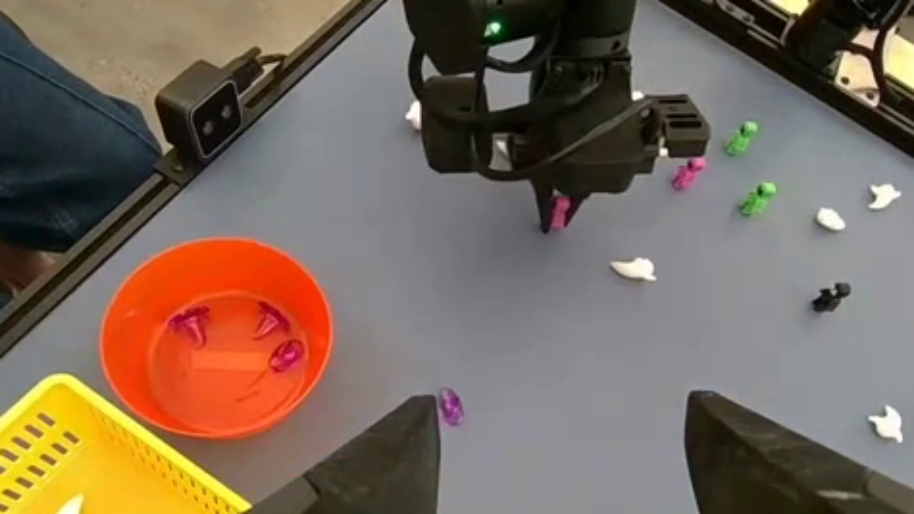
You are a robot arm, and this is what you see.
What's the horizontal direction, as seen in this image, that the round orange plastic bowl @ x=197, y=372 should be moved to line up with the gripper?
a) left b) right
b
With the gripper held fixed, is a leftward move what the yellow basket @ x=64, y=449 needs to line up with it?
a) No b) Yes
a
In the camera frame, which vertical direction should the end effector take to move toward the yellow basket @ x=64, y=449: up or down?
a) up b) down
b
